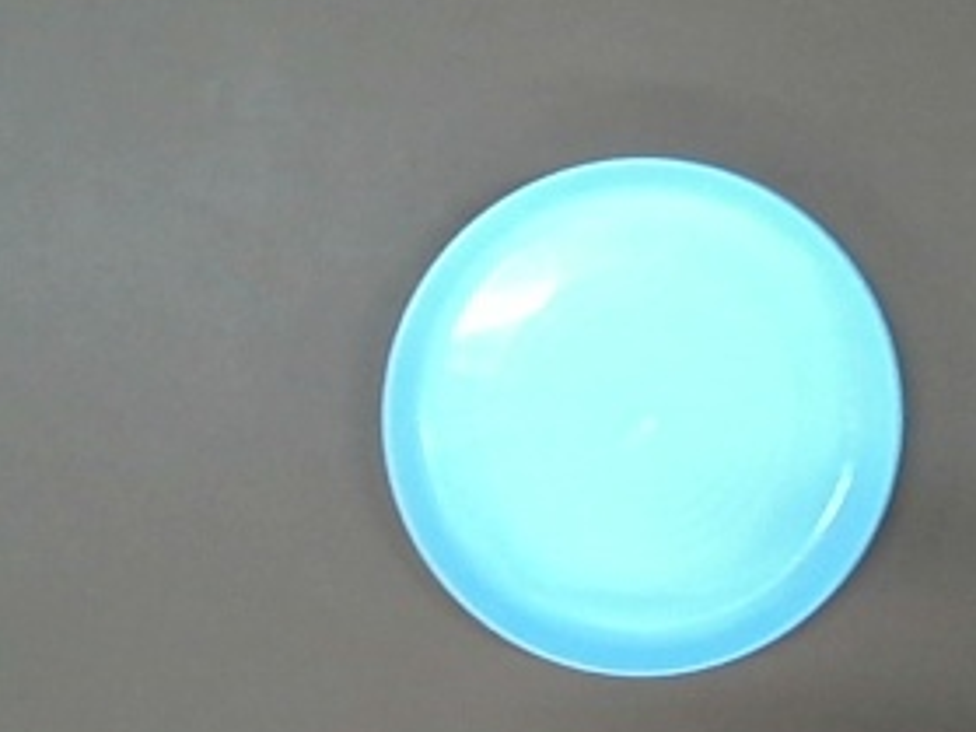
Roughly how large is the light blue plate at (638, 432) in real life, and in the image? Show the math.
Physical size: about 18.5 cm
Edge pixels: (460, 235), (824, 599)
Size in pixels = sqrt((824 - 460)^2 + (599 - 235)^2) = 515 px
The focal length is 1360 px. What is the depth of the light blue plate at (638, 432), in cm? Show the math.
Distance = focal length * physical size / size in pixels = 1360 * 18.5 / 515 = 48.9 cm
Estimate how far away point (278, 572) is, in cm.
51.5
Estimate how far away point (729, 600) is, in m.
0.505
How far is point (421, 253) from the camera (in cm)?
50.1
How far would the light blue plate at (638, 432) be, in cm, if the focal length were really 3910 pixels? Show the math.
Distance = focal length * physical size / size in pixels = 3910 * 18.5 / 515 = 140.5 cm
